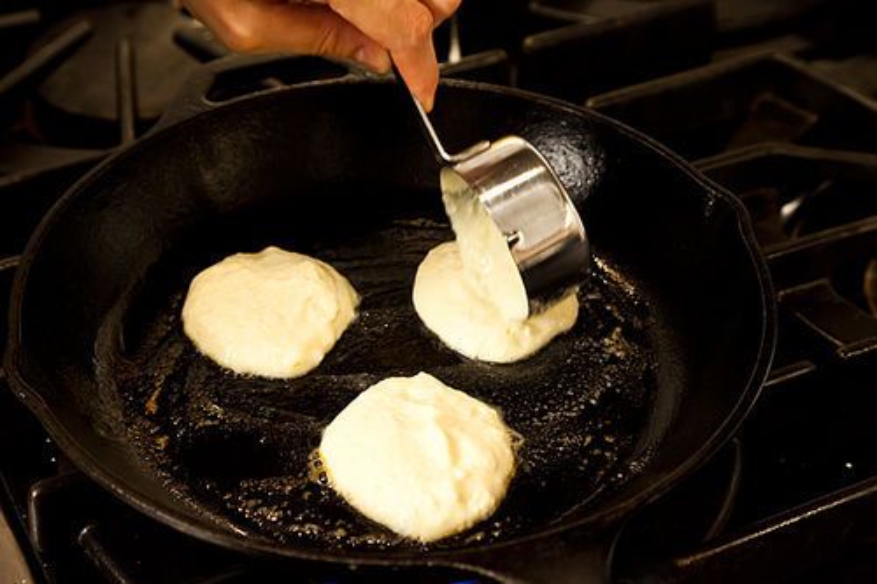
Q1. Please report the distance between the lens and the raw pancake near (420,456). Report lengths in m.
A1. 0.553

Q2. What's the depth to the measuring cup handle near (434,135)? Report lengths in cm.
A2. 59.3

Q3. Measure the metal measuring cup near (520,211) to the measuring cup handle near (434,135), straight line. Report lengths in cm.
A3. 4.8

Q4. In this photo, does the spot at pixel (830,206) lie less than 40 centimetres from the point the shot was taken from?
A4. no

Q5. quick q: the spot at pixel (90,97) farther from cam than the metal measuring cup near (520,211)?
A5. yes

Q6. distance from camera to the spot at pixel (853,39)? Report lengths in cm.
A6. 79.4

